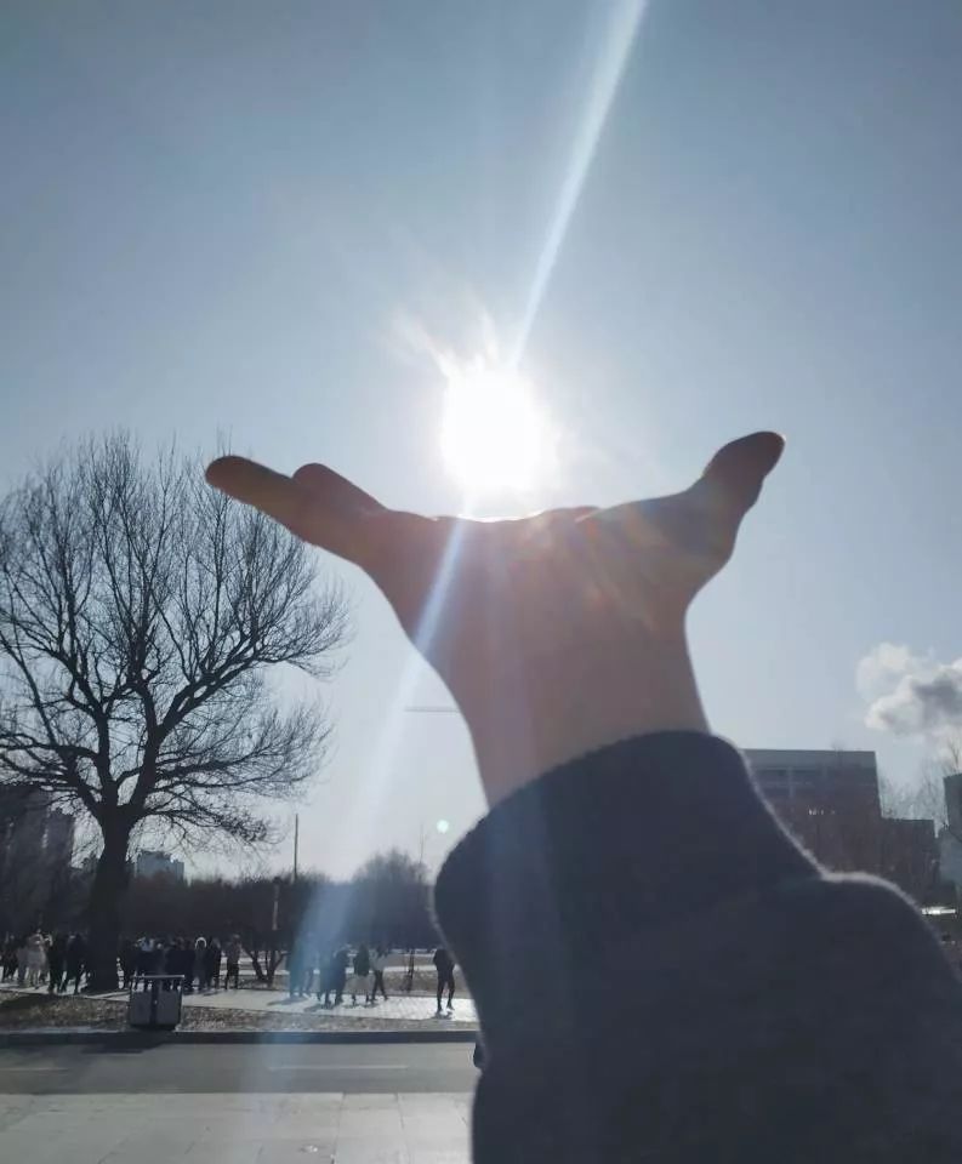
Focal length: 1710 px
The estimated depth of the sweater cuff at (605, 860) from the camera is 49.9 centimetres.
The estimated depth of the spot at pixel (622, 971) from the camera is 49.5 centimetres.
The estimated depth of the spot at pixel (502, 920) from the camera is 50.1 centimetres.
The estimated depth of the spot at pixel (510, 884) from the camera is 50.2 centimetres.
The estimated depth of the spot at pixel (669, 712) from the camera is 50.8 centimetres.
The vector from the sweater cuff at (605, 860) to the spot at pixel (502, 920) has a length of 3.5 centimetres.
